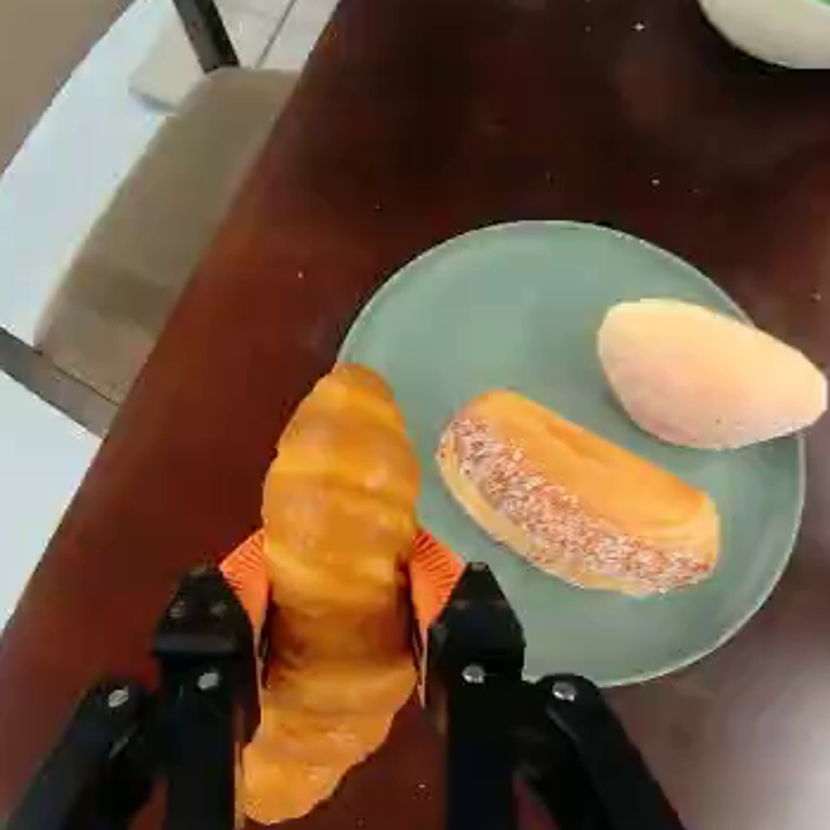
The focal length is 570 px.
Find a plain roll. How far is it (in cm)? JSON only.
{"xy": [710, 371], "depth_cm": 27.5}
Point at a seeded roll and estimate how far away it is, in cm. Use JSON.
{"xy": [579, 501], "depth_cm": 25.3}
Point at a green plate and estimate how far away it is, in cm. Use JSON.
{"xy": [508, 285], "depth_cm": 33.4}
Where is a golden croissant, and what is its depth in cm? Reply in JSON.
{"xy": [345, 492], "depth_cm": 15.9}
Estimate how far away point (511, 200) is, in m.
0.36
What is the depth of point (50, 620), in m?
0.30
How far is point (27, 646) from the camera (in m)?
0.30
